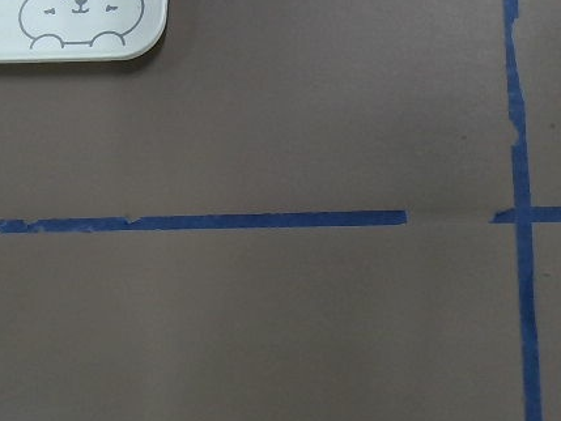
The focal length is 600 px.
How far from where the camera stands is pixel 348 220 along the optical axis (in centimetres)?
40.5

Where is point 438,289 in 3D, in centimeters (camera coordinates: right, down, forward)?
(10.1, 5.1, 39.1)

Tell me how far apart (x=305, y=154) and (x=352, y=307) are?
10.8 centimetres

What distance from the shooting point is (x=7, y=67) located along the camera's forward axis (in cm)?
46.3

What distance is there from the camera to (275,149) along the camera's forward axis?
420 millimetres

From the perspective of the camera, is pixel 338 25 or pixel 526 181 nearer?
pixel 526 181

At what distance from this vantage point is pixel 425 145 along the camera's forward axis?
15.87 inches

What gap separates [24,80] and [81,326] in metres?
0.19

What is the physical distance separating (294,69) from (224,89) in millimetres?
53

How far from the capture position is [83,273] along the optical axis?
1.417ft

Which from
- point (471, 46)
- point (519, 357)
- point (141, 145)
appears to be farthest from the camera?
point (141, 145)

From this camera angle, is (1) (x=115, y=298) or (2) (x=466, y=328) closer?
(2) (x=466, y=328)

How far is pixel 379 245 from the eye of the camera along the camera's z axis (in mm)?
400

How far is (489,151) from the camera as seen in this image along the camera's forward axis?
1.298 ft

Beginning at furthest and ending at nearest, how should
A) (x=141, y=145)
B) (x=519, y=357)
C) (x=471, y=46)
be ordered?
1. (x=141, y=145)
2. (x=471, y=46)
3. (x=519, y=357)

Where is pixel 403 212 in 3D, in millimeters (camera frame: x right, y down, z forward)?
(81, 1, 400)

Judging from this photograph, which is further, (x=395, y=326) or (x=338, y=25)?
(x=338, y=25)

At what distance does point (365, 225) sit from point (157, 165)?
0.15 m

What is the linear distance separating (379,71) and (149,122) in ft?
0.55

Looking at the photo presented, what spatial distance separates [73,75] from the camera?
1.485 feet

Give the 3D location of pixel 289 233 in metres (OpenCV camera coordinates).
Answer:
(0.006, 0.015, 0.411)

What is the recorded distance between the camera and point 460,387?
0.38 meters

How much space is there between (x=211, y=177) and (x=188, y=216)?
3.2cm
